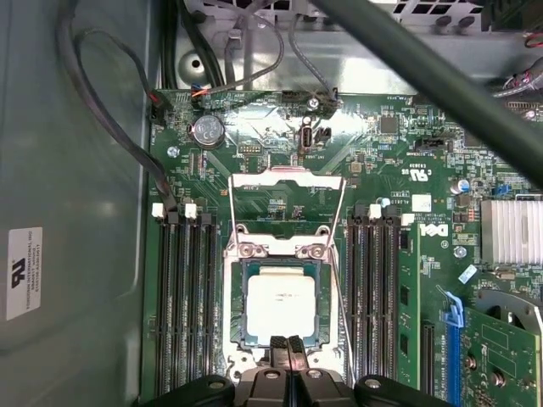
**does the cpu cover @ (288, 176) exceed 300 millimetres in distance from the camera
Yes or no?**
No

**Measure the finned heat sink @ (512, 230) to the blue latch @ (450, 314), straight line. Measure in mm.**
68

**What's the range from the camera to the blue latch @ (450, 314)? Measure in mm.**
217

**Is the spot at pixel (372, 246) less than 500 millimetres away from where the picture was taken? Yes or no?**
Yes

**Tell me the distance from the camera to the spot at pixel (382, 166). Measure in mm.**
228

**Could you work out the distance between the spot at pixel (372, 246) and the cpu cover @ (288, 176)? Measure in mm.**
87

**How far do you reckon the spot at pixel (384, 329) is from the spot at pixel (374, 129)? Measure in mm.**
134

